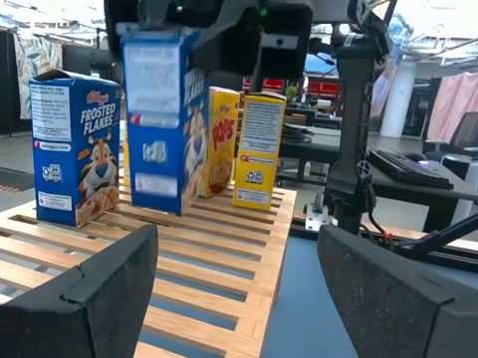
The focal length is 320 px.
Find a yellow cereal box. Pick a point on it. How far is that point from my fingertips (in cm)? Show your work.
Where the fingertips would meet: pixel (239, 238), depth ≈ 11.0 cm
Yellow cereal box: pixel (223, 97), depth ≈ 36.1 cm
Ahead = object depth − fingertip depth = 36.1 − 11.0 = 25.1 cm
Right of the fingertips ≈ 0.5 cm
Down from the fingertips ≈ -11.4 cm
Straight-line distance = √(ahead² + right² + down²) = √(25.1² + 0.5² + (-11.4)²) = 27.6 cm
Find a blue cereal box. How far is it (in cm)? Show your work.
Location: (75, 99)
Opposite edges: (75, 74), (75, 225)
Apparent size = 225 − 74 = 151 px
Actual size ≈ 12.1 cm
Depth = focal length × actual size ÷ apparent size = 320 × 12.1 ÷ 151 = 25.6 cm
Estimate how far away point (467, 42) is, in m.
4.438
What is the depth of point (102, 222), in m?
0.291
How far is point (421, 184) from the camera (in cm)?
99.0
